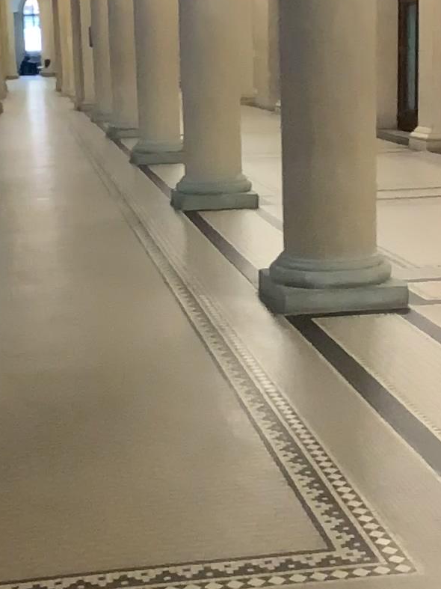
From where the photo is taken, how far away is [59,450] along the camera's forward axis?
4.45m

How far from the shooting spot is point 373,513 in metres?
3.83

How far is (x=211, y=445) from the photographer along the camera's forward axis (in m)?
4.46

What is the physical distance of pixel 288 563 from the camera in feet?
11.5
